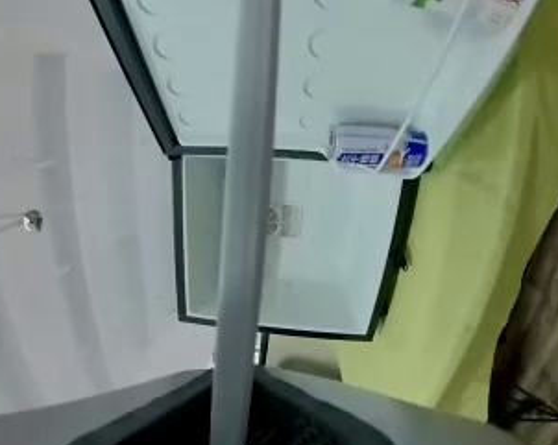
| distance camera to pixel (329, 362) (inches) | 44.1 |
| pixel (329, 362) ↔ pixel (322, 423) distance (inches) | 47.4 |
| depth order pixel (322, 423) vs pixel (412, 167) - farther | pixel (412, 167) |
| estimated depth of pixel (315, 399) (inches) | 3.1 |
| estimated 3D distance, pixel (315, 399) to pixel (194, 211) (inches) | 22.1 |
